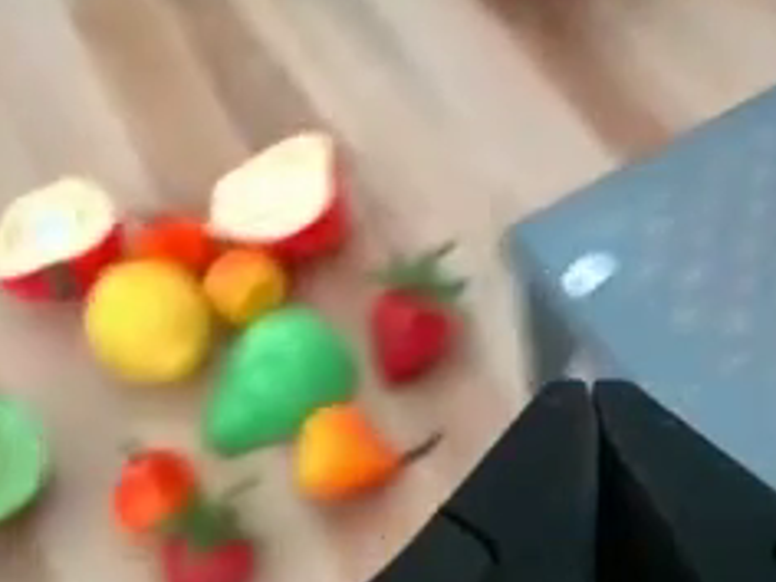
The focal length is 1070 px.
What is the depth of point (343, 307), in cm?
42.1
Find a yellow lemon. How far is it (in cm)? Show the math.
Location: (149, 317)
Edges: (83, 322), (208, 322)
Apparent size = 208 - 83 = 125 px
Physical size ≈ 4.5 cm
Depth = focal length · physical size / apparent size = 1070 · 4.5 / 125 = 38.5 cm
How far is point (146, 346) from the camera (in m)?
0.382
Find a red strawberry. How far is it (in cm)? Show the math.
Location: (412, 323)
Edges: (415, 258), (415, 376)
Apparent size = 376 - 258 = 118 px
Physical size ≈ 4.3 cm
Depth = focal length · physical size / apparent size = 1070 · 4.3 / 118 = 39.0 cm
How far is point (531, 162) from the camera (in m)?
0.455
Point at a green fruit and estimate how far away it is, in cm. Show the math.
Location: (287, 373)
Edges: (204, 428), (338, 334)
Apparent size = √((338 - 204)² + (428 - 334)²) = 164 px
Physical size ≈ 5.9 cm
Depth = focal length · physical size / apparent size = 1070 · 5.9 / 164 = 38.5 cm
